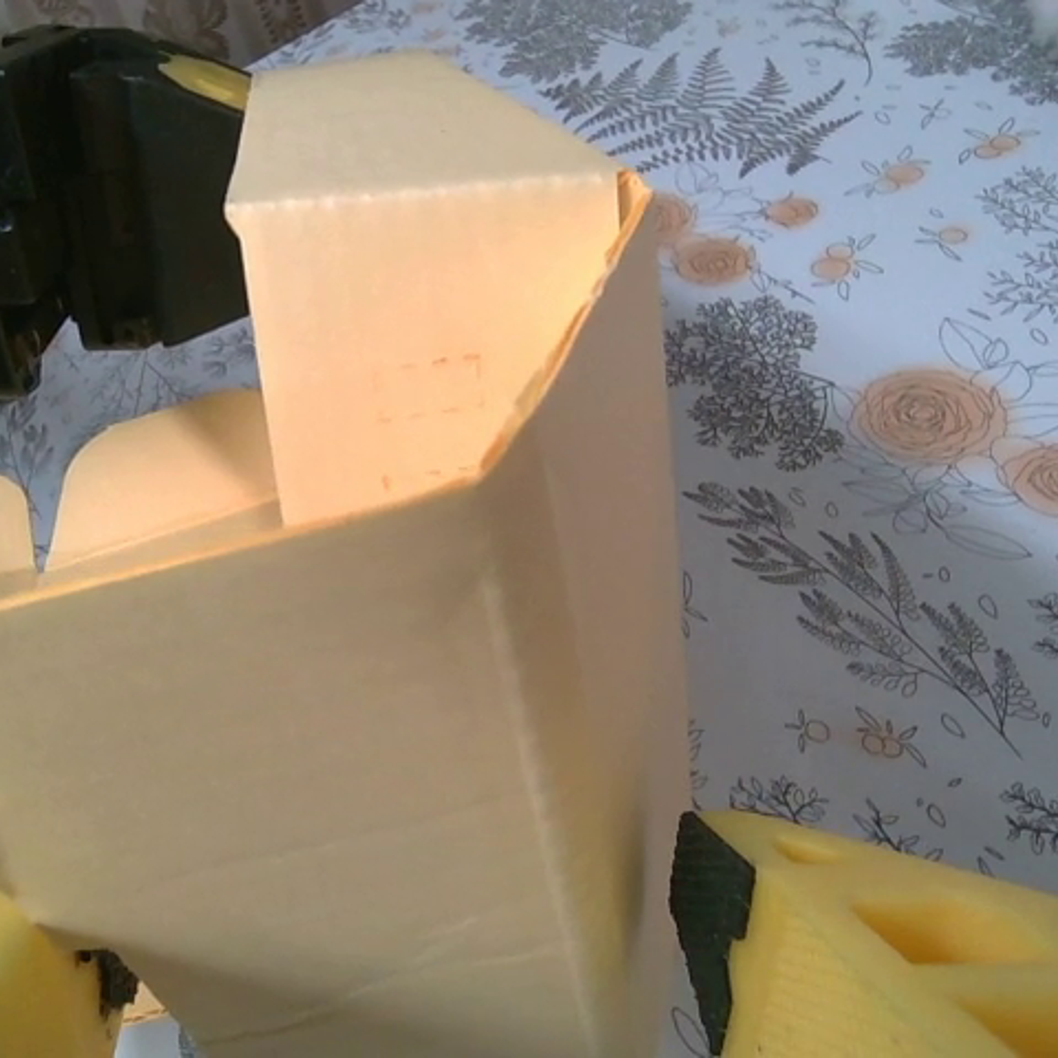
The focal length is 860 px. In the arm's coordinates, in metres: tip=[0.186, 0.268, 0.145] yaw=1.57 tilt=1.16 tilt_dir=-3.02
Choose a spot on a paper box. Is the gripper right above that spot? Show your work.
Paper box: at (353, 750)
Where the gripper would land: (414, 856)
Error right in the picture: about 0.007 m (measured parallel to the ground, though from here the point appears left of the landing spot)
Error up in the picture: about -0.006 m (measured parallel to the ground, though from here the point appears above the landing spot)
Picture right, in the arm's axes = (cos(yaw), sin(yaw)) = (cos(1.57), sin(1.57)) = (0.001, 1.000)
Picture up, in the arm's axes = (-sin(yaw), cos(yaw)) = (-1.000, 0.001)
Move = error right * picture right + error up * picture up = 0.007 * (0.001, 1.000) + (-0.006) * (-1.000, 0.001) = (0.006, 0.007) m
Goal = tip + move = (0.186, 0.268) + (0.006, 0.007) = (0.192, 0.275) m
Length of the move = sqrt(0.006^2 + 0.007^2) = 0.009 m
Lined up (within 0.02 m)? 0.009 < 0.02, so yes
